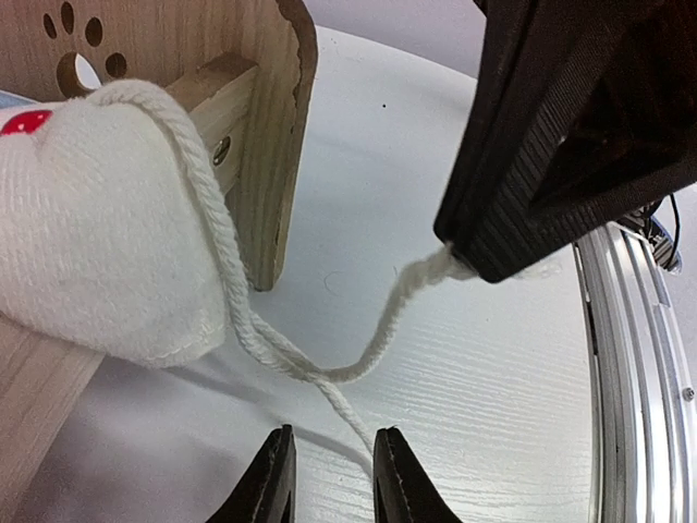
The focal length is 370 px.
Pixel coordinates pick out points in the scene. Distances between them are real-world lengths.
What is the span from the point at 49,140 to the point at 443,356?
0.630 feet

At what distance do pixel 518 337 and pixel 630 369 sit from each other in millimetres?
95

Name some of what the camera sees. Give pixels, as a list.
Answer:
- white cord (382,327)

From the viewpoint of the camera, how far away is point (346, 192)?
0.25 meters

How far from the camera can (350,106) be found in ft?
1.06

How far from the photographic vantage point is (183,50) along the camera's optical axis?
0.10 m

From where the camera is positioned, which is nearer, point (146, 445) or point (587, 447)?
point (146, 445)

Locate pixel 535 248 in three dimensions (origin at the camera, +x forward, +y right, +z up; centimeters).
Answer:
(7.1, 4.2, 0.1)

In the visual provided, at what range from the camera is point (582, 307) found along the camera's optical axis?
0.768ft

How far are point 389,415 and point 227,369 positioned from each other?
7.9cm

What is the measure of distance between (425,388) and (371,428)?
0.04 metres

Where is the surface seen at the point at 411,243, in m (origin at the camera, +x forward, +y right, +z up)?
(0.234, 0.046, 0.008)

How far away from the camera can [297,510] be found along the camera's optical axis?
13.0 cm

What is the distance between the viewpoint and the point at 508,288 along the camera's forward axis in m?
0.23

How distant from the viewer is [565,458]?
162 millimetres

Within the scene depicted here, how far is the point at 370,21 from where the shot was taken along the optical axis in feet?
1.53

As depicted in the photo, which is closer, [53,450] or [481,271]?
[481,271]

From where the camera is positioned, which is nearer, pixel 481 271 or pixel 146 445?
pixel 481 271
